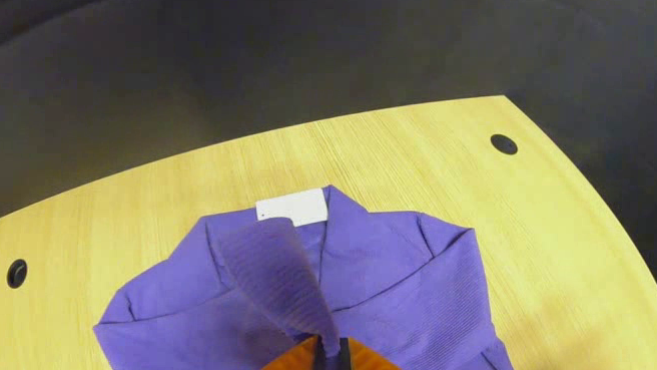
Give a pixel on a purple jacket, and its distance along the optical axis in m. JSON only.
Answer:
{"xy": [395, 290], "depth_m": 0.337}

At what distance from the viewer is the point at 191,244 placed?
370mm

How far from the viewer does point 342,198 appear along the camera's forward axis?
16.67 inches

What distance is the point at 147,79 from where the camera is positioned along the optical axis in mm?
325

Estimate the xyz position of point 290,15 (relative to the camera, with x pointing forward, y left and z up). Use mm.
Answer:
(316, 42, 220)

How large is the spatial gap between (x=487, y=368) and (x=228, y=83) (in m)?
0.503

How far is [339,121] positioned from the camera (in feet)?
1.773

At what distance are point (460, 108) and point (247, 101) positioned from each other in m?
0.403

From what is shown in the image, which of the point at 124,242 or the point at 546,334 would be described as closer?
the point at 546,334

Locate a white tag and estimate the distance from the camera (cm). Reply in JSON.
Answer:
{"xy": [291, 207], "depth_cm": 41.1}

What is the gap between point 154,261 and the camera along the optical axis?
36.5 cm

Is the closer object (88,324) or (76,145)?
(88,324)

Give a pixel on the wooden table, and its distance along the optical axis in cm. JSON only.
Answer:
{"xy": [93, 220], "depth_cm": 40.5}

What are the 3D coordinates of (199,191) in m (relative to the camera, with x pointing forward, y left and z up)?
(0.442, 0.188, -0.007)

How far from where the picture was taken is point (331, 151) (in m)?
0.491

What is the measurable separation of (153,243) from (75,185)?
23.5 centimetres

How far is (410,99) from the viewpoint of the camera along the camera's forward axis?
0.550 metres

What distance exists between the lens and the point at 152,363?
0.871 feet

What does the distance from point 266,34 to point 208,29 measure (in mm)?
68

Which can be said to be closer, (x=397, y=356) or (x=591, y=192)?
(x=397, y=356)
